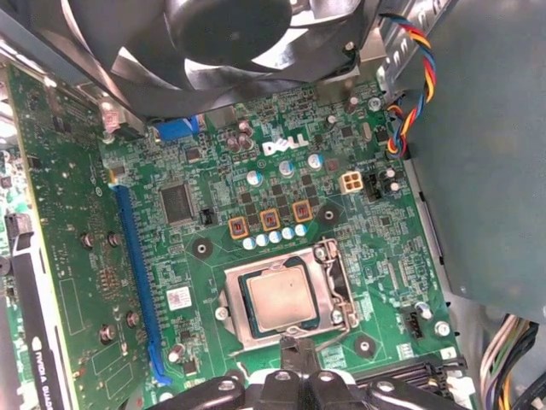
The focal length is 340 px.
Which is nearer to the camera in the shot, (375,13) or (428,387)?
(375,13)

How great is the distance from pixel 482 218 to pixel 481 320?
0.082 metres

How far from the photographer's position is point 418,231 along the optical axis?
19.3 centimetres

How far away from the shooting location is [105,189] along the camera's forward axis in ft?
0.584

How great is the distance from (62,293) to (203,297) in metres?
0.080

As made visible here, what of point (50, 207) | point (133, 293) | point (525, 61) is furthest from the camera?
point (133, 293)

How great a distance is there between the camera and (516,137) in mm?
117

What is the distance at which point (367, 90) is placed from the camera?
200 mm

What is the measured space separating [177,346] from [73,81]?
0.147 meters

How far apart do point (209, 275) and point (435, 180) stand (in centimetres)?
13.7

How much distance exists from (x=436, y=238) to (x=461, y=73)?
0.096 meters

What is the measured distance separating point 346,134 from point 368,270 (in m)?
0.079

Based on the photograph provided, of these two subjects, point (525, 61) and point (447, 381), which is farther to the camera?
point (447, 381)

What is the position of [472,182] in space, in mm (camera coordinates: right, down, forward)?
(89, -12, 150)

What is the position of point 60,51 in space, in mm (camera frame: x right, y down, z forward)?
(-55, -41, 87)

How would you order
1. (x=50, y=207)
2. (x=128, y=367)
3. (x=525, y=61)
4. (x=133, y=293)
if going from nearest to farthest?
(x=525, y=61) < (x=50, y=207) < (x=128, y=367) < (x=133, y=293)

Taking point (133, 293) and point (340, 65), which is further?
point (133, 293)

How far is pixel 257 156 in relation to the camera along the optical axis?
0.199m

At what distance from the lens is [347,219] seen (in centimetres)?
19.4

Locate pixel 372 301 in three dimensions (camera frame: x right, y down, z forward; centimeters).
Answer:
(5.6, 5.2, 19.0)

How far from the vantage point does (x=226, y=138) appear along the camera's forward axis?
0.656ft

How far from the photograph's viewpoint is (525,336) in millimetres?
169

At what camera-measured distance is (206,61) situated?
11.1cm
